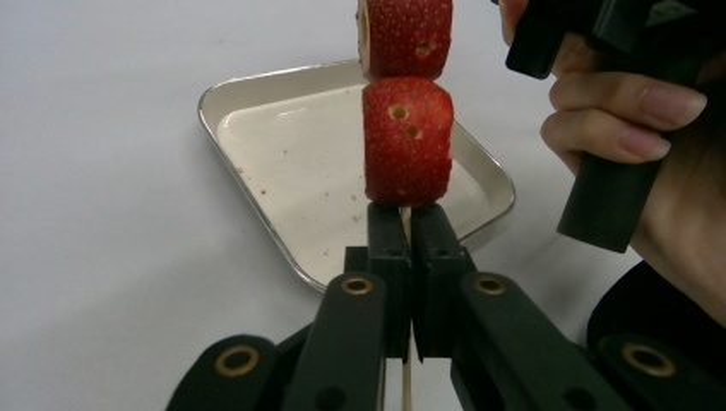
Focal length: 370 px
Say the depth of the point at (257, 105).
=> 233 millimetres
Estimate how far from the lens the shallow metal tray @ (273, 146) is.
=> 216 millimetres
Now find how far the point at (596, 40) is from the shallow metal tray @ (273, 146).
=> 162 millimetres
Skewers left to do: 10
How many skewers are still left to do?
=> 10 skewers
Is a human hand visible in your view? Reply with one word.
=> Yes
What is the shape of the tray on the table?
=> The tray is rectangular with rounded corners.
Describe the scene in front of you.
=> Black gripper jaws are holding a thin stick with red, seed-speckled pieces that look like strawberries on it. Behind them, a shallow tray with some small crumbs in it sits on a pale surface. On the right, a person's hand is gripping a black handle.
